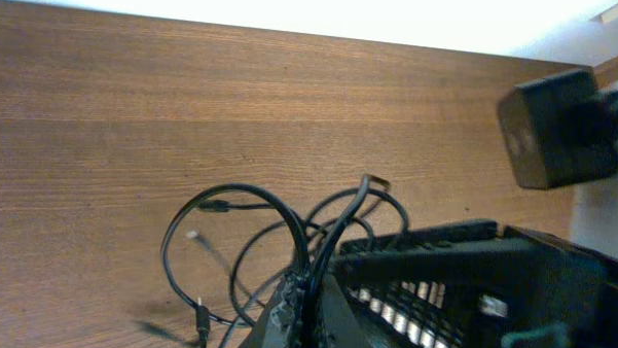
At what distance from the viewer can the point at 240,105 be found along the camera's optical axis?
468 mm

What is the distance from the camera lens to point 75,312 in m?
0.36

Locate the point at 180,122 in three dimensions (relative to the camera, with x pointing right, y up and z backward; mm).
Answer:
(-167, 68, -436)

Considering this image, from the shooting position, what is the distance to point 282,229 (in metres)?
0.45

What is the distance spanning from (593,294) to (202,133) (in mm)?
424

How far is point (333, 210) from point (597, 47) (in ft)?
2.24

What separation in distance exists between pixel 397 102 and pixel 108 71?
1.391 ft

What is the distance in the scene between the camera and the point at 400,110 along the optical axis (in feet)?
1.83

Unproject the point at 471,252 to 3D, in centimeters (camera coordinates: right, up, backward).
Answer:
(4.9, -2.4, -9.9)

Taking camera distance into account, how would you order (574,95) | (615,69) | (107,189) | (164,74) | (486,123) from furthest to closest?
(615,69) > (486,123) > (164,74) > (107,189) > (574,95)

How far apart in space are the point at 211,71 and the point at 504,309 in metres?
0.46

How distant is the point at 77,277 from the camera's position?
36.4cm

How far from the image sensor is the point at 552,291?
88 millimetres

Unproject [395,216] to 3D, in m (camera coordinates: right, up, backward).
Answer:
(0.132, -0.065, -0.509)

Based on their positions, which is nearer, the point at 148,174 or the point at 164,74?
the point at 148,174

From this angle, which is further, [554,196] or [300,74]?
[554,196]

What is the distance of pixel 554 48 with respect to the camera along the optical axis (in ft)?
2.20

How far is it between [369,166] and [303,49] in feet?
0.68

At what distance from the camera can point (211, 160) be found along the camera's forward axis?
438mm

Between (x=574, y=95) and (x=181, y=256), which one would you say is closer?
(x=574, y=95)

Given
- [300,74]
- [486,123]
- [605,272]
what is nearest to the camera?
[605,272]

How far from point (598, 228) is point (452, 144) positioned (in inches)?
19.33

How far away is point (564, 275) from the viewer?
8.8cm
